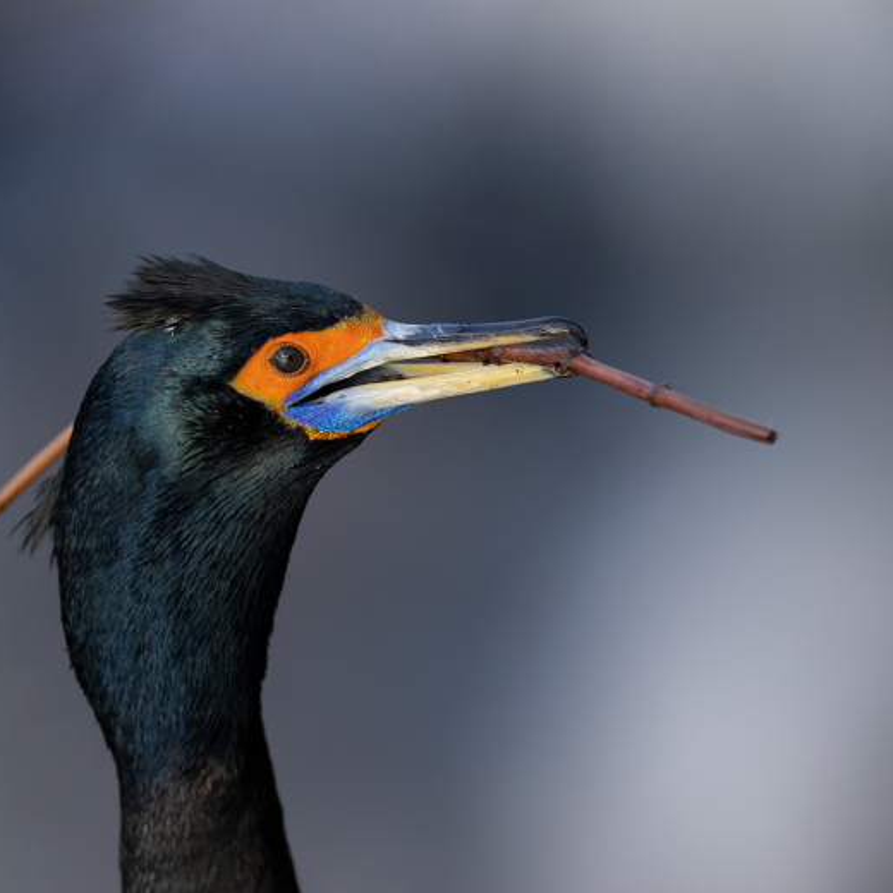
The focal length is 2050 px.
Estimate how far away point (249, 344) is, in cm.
51.7
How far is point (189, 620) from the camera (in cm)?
53.1
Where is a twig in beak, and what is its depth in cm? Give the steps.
Location: (619, 382)
Endpoints: (445, 354), (777, 431)
Apparent size = √((777 - 445)² + (431 - 354)²) = 341 px
Physical size ≈ 8.3 cm
Depth = focal length × physical size / apparent size = 2050 × 8.3 / 341 = 49.9 cm
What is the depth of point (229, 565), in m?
0.530
